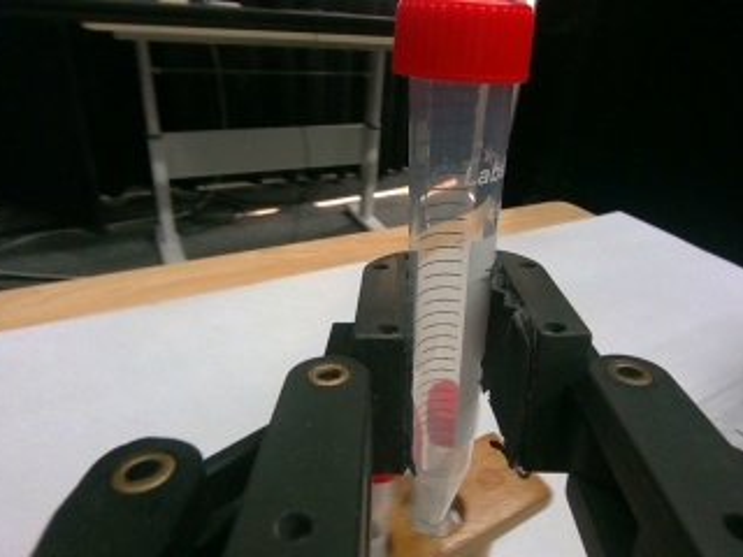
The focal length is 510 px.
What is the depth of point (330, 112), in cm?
219.7
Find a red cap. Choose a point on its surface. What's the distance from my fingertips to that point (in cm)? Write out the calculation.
Where the fingertips would meet: pixel (445, 312), depth ≈ 11.4 cm
Red cap: pixel (460, 38), depth ≈ 6.5 cm
Ahead = object depth - fingertip depth = 6.5 - 11.4 = -4.9 cm
Right of the fingertips ≈ -0.2 cm
Down from the fingertips ≈ -3.9 cm
Total distance = √(ahead² + right² + down²) = √((-4.9)² + (-0.2)² + (-3.9)²) = 6.3 cm
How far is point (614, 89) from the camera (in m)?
1.270
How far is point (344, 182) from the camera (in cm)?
242.4
